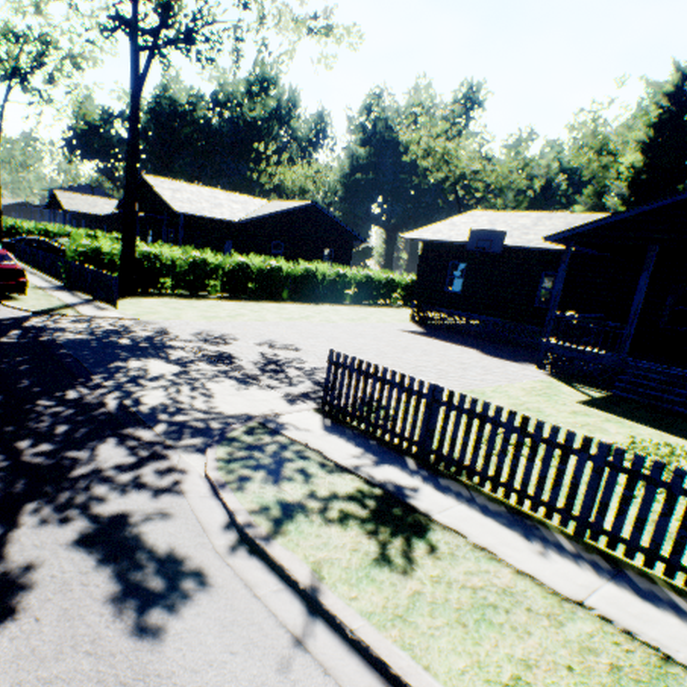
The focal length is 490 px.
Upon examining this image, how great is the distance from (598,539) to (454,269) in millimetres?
25410

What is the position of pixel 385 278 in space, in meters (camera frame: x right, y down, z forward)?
(3.02, -4.70, 36.77)

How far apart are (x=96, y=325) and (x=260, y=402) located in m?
7.96

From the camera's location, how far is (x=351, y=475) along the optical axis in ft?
21.7

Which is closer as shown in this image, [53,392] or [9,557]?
[9,557]

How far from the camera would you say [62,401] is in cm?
793

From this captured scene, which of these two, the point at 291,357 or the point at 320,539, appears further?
the point at 291,357

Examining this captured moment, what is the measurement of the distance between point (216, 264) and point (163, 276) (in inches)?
123

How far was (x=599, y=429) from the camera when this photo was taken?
439 inches

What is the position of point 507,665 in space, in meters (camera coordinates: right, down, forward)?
(1.26, 2.51, 3.67)

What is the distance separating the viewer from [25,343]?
11323 mm

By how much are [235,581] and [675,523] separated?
6.20m

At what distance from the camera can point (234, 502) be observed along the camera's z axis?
541 centimetres

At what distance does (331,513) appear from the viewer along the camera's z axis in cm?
552

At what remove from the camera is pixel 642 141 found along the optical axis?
50.2m

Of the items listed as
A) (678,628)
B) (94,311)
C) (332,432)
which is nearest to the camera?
(678,628)

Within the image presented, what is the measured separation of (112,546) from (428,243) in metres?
25.1

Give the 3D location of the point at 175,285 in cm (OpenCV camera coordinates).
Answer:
(-907, -301, 2573)

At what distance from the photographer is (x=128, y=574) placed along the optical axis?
162 inches

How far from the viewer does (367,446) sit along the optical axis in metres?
7.78

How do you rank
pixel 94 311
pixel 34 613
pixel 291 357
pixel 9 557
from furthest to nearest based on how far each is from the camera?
1. pixel 94 311
2. pixel 291 357
3. pixel 9 557
4. pixel 34 613

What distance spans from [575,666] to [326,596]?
2.03 metres

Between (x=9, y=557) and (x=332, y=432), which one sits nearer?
(x=9, y=557)
